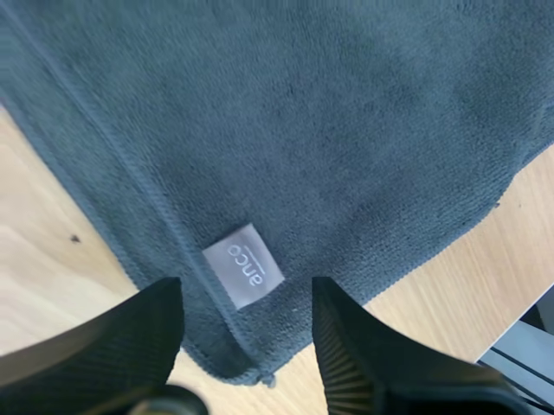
The segment joining the surface at (227,267) and the surface at (389,69) has a length of 0.122 metres.
The estimated depth of the surface at (118,115) from the camera is 0.126 metres.
The distance from the camera to the surface at (389,69) is 0.164 metres.
The surface at (118,115) and the surface at (64,59) sit about 0.025 metres from each other.
